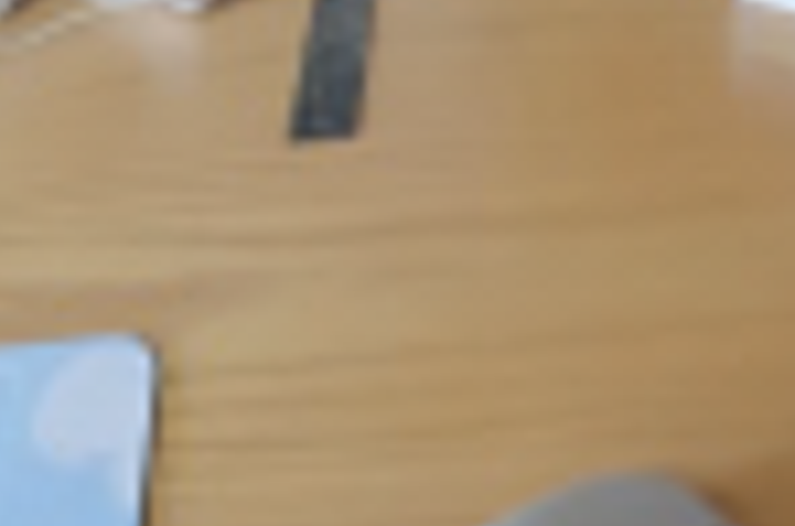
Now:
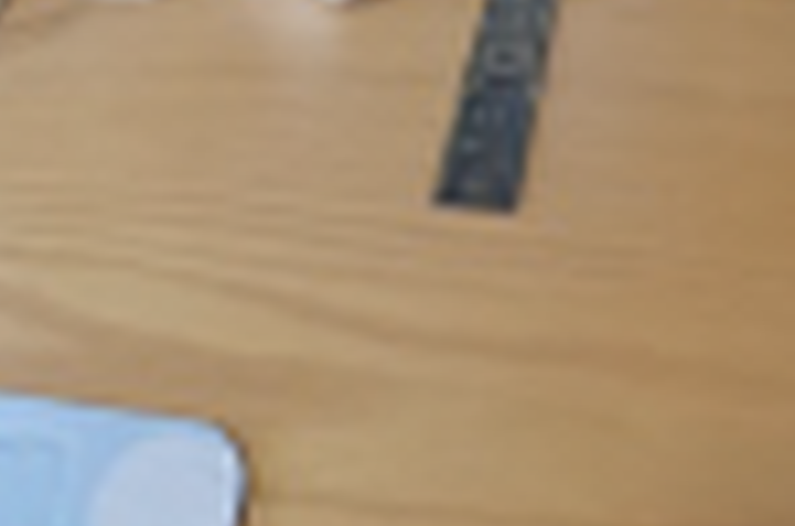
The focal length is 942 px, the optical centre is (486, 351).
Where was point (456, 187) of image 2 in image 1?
[306, 126]
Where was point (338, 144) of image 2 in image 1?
[207, 117]
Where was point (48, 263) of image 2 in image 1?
out of view
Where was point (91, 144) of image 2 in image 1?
[3, 159]
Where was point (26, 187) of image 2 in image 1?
out of view
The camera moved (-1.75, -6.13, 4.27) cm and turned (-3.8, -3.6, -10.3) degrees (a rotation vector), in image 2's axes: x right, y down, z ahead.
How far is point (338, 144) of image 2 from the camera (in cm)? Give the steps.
Same point in image 1: (207, 117)
Lens distortion: too large to triangulate
Estimated depth ~ 29.7 cm
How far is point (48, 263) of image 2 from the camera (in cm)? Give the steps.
Same point in image 1: out of view, so can't triangulate
Estimated depth ~ 27.6 cm
